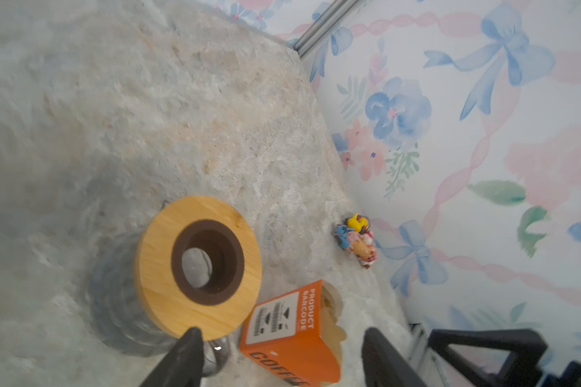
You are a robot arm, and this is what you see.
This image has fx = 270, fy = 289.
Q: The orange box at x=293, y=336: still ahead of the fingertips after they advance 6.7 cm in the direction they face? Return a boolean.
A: True
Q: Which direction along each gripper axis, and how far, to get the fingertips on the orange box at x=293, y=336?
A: Right: 0.9 cm, down: 15.1 cm and forward: 11.0 cm
